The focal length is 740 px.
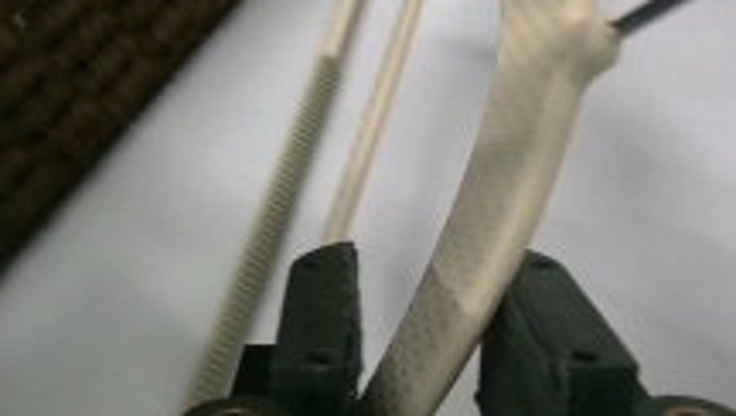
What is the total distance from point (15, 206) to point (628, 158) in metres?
0.202

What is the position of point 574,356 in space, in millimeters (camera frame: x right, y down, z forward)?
(21, 15, 73)

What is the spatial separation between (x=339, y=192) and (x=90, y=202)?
0.361 feet

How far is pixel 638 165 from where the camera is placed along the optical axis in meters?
0.156

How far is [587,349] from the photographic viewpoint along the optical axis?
74 millimetres

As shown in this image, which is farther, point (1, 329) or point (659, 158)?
point (1, 329)

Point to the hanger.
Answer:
[471,264]

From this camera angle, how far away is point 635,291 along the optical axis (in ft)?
0.457

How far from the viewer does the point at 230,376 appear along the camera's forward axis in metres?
0.178

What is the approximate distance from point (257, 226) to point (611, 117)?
0.096 m

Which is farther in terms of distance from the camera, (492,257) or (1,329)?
(1,329)

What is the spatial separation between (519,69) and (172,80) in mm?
220

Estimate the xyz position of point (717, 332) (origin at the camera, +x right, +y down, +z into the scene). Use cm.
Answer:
(6.0, 2.1, 12.6)

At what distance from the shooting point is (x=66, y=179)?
263 millimetres

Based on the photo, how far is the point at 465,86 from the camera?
197mm

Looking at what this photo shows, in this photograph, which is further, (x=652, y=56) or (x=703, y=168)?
(x=652, y=56)

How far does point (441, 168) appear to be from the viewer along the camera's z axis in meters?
0.183

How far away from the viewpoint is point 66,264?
0.246m
